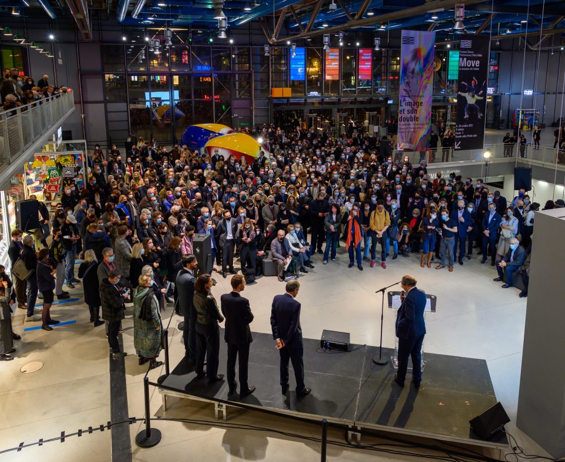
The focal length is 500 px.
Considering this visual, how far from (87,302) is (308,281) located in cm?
463

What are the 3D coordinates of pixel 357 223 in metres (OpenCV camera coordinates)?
(1.75, -0.17, 11.74)

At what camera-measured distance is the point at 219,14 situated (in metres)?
11.2

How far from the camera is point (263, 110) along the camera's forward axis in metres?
30.6

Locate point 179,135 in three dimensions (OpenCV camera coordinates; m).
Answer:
(-5.90, -5.47, 28.86)

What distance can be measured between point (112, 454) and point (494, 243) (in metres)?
9.40

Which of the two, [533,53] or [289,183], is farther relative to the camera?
[533,53]

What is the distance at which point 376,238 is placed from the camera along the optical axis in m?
12.1

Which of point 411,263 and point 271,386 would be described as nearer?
point 271,386

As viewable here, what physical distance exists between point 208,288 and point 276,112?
26647 millimetres

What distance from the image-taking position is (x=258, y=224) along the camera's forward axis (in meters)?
12.4

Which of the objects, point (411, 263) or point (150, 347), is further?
point (411, 263)

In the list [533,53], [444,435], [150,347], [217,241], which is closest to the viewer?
[444,435]

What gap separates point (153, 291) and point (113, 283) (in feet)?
2.61

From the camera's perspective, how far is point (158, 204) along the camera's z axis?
39.9 ft

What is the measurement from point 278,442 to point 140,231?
533 centimetres

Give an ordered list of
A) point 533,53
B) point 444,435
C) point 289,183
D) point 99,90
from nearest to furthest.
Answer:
point 444,435, point 289,183, point 99,90, point 533,53

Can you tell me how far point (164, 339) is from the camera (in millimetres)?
7527

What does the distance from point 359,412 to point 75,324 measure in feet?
18.1

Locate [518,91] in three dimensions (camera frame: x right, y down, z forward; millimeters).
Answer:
(17242, -10199, 36844)

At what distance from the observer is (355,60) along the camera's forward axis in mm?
31984

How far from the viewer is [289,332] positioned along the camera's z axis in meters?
5.97

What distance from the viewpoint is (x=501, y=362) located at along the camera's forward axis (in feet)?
25.6
